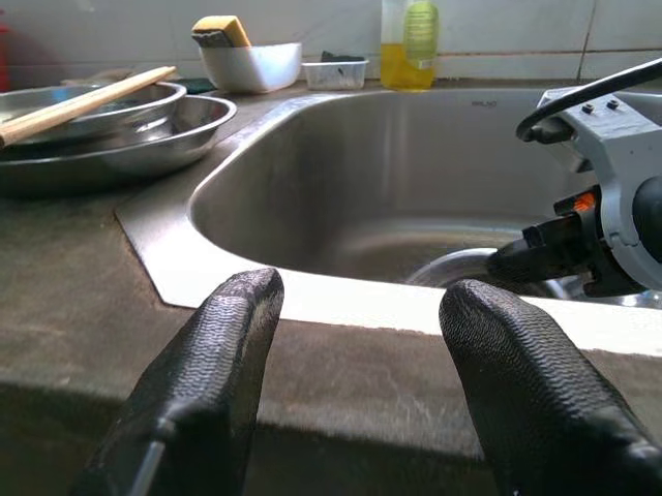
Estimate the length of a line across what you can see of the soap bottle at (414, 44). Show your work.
Physical span ≈ 6.6 cm
Edge pixels: (382, 44), (436, 45)
Span in the image = √((436 − 382)² + (45 − 44)²) = 54 px
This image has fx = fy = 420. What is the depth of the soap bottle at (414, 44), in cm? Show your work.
Depth = focal length × physical span / span in the image = 420 × 6.6 / 54 = 51.3 cm
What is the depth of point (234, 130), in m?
0.375
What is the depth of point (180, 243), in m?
0.187
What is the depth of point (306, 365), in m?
0.117
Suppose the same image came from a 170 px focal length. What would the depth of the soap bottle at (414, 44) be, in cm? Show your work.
Depth = focal length × physical span / span in the image = 170 × 6.6 / 54 = 20.8 cm
